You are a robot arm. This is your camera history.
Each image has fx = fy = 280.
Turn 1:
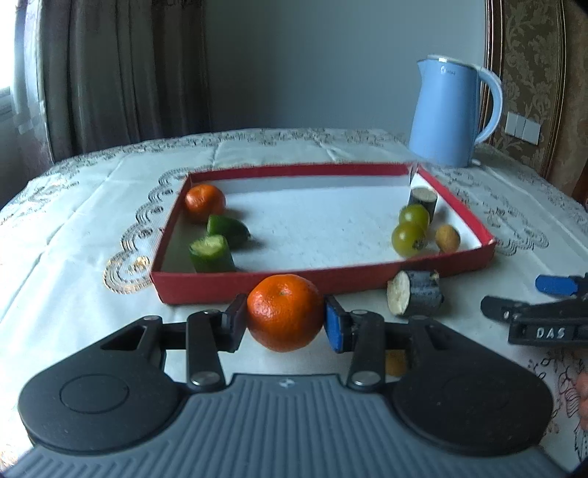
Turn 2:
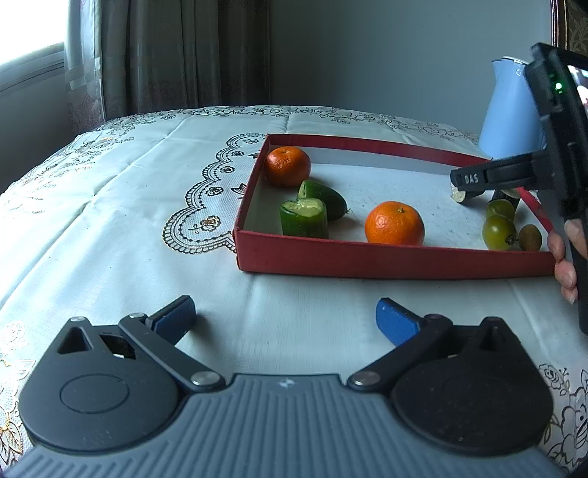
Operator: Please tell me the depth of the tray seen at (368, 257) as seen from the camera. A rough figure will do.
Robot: The tray seen at (368, 257) sits about 16 cm away.
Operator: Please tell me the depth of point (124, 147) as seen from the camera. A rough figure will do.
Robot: Approximately 38 cm.
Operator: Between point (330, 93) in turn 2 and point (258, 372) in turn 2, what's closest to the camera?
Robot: It looks like point (258, 372) in turn 2 is nearer.
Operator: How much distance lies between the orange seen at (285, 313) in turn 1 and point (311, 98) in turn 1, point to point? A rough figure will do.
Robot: Roughly 118 cm in a straight line.
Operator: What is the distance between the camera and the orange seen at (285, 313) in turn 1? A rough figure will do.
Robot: Around 12 cm.
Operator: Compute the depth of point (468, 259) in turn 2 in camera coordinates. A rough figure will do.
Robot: 15 cm or so.
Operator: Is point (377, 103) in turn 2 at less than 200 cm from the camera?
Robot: Yes
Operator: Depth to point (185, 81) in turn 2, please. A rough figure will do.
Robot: Roughly 77 cm from the viewpoint.
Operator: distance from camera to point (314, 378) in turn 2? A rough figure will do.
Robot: Depth: 6 cm.
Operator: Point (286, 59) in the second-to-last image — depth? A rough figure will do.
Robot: 103 cm or so.
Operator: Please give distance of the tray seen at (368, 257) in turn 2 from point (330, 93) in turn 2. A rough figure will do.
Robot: 116 cm or so.
